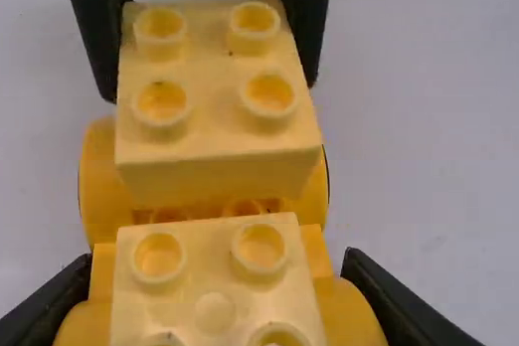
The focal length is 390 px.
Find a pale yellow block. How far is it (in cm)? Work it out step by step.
Pixel: (208, 291)
Edges: (113, 289), (313, 289)
Apparent span = 313 - 113 = 200 px
True span ~ 3.2 cm
Depth = focal length * true span / apparent span = 390 * 3.2 / 200 = 6.2 cm
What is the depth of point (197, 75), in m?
0.07
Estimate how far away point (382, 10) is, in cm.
18.0
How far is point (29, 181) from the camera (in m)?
0.13
